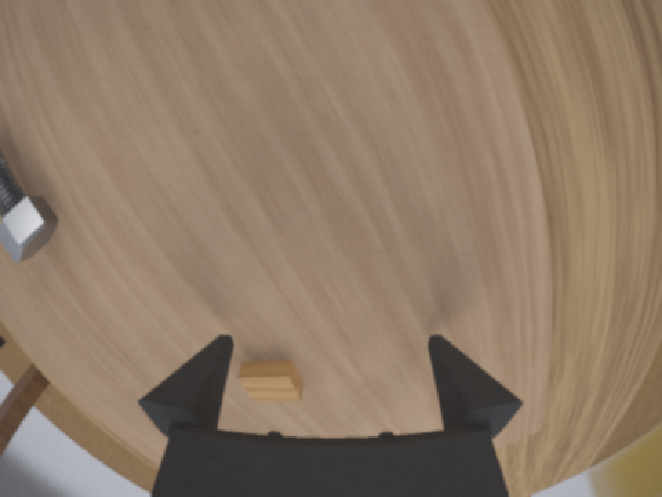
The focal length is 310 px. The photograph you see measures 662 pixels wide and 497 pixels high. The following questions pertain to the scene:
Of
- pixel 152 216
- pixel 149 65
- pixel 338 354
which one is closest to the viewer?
pixel 149 65

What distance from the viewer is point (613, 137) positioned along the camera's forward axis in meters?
0.089

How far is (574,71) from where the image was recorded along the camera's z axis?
0.262 feet

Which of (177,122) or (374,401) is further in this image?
(374,401)

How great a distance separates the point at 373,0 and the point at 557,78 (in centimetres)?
7.5

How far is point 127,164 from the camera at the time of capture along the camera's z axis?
0.352 feet

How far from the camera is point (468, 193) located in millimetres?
107

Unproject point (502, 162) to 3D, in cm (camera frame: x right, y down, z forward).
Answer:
(6.5, -3.2, 10.0)

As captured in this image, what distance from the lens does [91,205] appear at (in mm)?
116

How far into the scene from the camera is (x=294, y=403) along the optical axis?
6.80 inches

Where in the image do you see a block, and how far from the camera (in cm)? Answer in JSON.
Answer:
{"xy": [271, 381], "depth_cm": 14.5}

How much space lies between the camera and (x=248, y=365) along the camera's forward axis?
0.503 ft

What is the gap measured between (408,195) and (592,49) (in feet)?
0.347

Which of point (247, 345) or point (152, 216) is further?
point (247, 345)

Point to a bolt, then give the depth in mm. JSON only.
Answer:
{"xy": [6, 193], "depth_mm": 93}

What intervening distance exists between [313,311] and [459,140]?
9.4 centimetres

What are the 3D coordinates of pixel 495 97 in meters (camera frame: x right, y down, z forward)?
(0.059, -0.054, 0.089)

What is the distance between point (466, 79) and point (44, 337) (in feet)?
1.106

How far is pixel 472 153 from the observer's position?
100 millimetres
